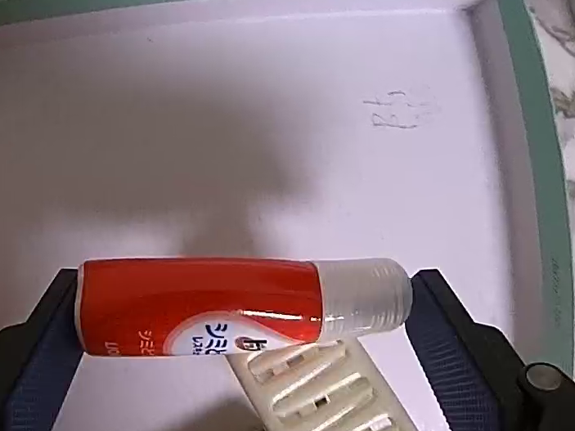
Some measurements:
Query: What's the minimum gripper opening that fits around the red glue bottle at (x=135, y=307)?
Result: ~2.0 cm
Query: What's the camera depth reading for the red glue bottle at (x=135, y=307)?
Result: ~9.6 cm
